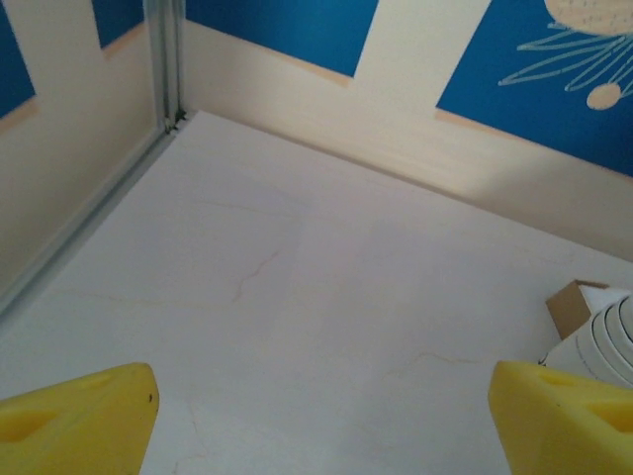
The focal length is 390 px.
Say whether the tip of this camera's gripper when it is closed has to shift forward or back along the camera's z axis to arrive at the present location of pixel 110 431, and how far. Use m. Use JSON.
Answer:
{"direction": "back", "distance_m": 0.018}

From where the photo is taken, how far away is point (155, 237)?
457mm

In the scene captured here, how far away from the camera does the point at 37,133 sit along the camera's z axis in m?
0.387

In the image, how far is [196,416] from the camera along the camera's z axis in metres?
0.349

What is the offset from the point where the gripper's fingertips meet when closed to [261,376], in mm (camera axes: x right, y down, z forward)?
(-56, 103, 291)

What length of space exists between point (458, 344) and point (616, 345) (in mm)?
156

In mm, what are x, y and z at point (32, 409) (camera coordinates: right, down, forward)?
(-53, 32, 72)

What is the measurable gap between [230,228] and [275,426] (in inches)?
9.42

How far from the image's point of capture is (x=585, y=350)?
0.379 meters

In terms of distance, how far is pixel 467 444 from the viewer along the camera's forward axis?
0.389 m

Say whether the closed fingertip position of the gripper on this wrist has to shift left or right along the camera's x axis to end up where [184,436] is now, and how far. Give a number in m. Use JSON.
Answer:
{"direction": "left", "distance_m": 0.117}

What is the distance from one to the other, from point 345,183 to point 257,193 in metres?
0.140

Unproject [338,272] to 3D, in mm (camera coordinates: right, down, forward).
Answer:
(27, 44, 487)

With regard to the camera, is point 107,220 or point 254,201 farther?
point 254,201

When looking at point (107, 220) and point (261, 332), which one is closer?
point (261, 332)

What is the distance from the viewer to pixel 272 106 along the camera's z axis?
607mm

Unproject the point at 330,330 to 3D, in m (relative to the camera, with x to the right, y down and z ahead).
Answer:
(0.015, 0.104, 0.435)

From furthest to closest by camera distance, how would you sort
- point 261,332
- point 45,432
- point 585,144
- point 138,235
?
point 585,144, point 138,235, point 261,332, point 45,432

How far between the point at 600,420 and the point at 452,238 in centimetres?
53.5

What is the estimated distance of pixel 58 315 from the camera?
0.375 meters

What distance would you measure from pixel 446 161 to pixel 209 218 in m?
0.372

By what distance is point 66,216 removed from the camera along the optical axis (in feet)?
1.555

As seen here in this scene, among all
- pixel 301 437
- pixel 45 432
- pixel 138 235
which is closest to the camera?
pixel 45 432

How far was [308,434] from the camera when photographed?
1.183 feet

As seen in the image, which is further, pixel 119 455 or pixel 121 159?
pixel 121 159

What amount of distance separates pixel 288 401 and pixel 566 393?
0.339 m

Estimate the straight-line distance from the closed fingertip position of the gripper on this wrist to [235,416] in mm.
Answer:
303
